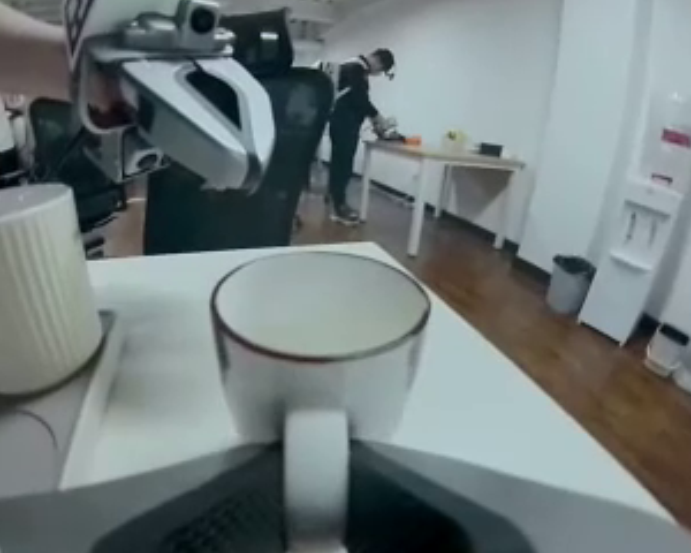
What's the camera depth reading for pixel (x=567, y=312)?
About 67.0 inches
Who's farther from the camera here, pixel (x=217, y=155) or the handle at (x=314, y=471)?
Pixel (x=217, y=155)
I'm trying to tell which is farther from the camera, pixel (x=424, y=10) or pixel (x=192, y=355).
Pixel (x=424, y=10)
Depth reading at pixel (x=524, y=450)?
About 7.8 inches
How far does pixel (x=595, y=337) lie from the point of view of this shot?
About 59.8 inches
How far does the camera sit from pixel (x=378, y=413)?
About 4.5 inches
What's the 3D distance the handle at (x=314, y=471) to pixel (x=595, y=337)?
About 74.9 inches
